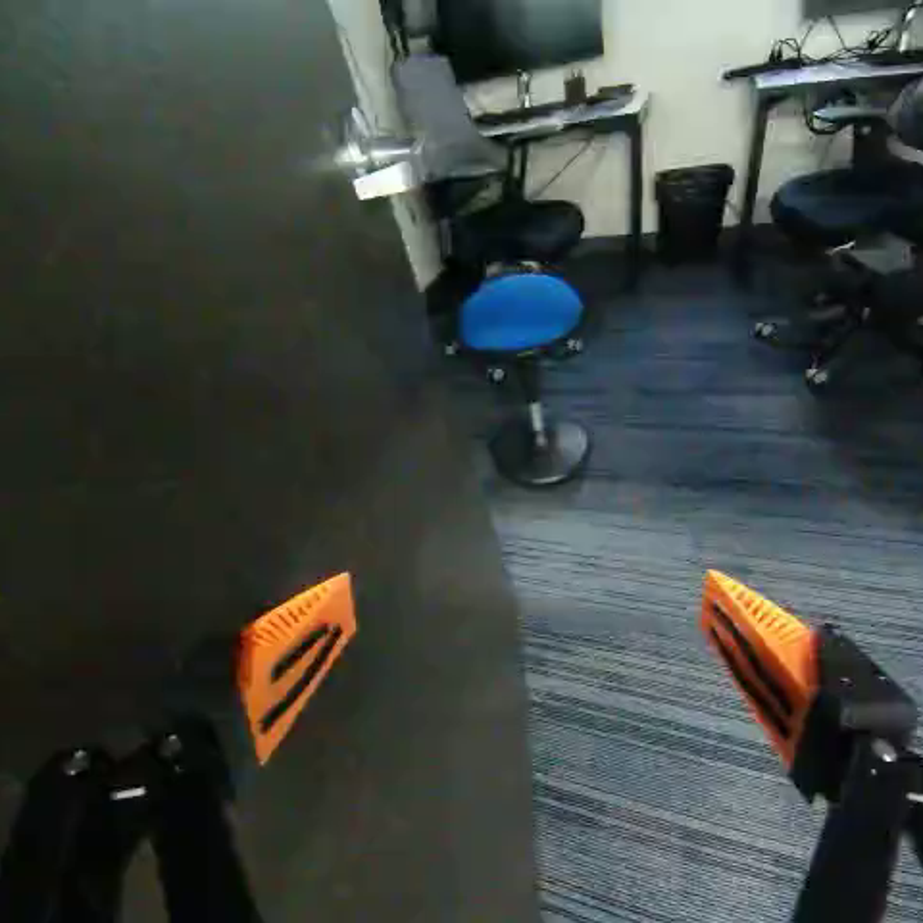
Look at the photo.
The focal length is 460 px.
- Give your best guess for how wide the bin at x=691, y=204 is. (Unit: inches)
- Maybe 12.8 inches.
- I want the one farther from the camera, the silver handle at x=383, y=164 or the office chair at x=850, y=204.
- Probably the office chair.
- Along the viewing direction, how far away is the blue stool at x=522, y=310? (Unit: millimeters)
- That's 1137 millimeters.
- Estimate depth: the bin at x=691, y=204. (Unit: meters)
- That's 2.265 meters.
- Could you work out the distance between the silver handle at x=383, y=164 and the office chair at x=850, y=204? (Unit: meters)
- Best guess: 1.583 meters.
